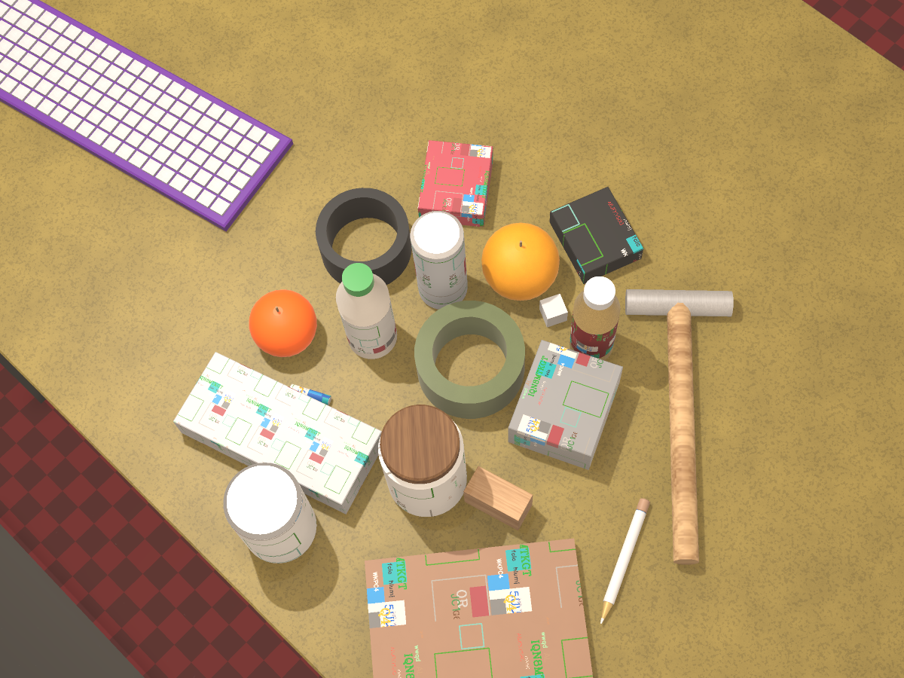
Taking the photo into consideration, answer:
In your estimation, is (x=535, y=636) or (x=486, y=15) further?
(x=486, y=15)

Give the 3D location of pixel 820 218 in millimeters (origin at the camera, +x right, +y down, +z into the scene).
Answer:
(400, -131, 1436)

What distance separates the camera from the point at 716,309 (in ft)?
4.521

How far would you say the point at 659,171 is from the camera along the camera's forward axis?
1465 millimetres

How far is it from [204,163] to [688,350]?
57.2cm

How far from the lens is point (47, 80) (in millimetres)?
1526

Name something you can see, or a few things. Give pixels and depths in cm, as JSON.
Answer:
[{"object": "jar", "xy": [423, 460], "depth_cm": 121.7}, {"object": "keyboard", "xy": [133, 113], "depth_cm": 150.1}]

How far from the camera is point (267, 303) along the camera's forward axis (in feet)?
4.448

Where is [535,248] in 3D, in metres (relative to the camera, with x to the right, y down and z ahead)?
(0.085, -0.093, 1.355)

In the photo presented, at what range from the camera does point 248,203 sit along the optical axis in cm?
146.9

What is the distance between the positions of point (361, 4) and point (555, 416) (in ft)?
1.888

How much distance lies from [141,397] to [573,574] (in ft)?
1.600

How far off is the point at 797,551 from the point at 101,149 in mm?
869

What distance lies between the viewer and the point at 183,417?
1.337 m

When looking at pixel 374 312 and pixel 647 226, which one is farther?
pixel 647 226

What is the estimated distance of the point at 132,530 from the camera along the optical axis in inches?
90.97

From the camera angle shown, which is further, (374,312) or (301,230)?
(301,230)

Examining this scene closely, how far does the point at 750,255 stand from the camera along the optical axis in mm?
1423
